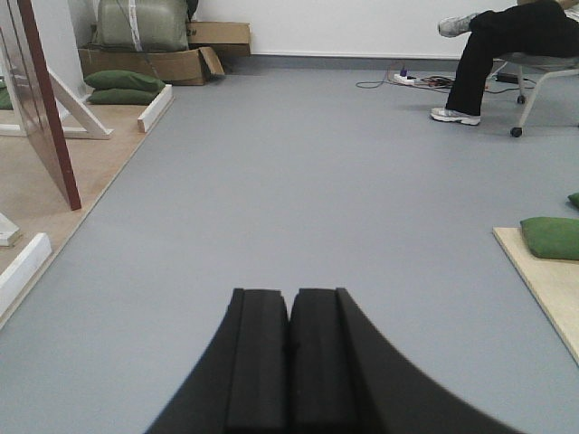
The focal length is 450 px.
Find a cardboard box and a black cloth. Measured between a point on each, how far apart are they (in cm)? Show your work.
Cardboard box: pixel (228, 38), depth: about 340.2 cm
Black cloth: pixel (536, 29), depth: about 238.2 cm
Gap across the image: about 178.6 cm
Depth gap = 340.2 - 238.2 = 102.0 cm
Distance = sqrt(gap across the image^2 + depth gap^2) = sqrt(178.6^2 + 102.0^2) = 205.7 cm
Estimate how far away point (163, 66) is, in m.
3.221
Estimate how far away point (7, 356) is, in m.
1.190
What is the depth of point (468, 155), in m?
2.370
